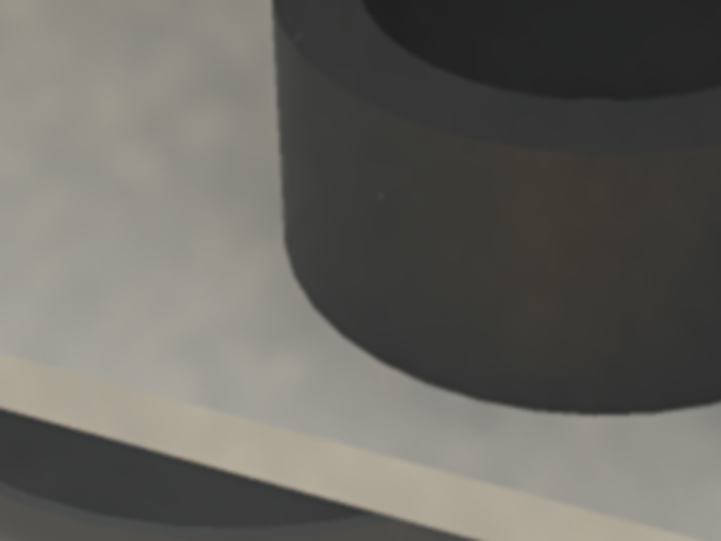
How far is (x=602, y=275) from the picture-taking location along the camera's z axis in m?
0.357

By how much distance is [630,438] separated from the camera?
14.53 inches

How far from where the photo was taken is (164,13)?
0.474m

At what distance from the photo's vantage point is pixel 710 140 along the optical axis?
1.138 ft

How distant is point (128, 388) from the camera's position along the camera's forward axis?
1.253 feet

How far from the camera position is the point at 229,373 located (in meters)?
0.384

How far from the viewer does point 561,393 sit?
1.219 ft

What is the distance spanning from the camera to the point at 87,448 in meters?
0.585
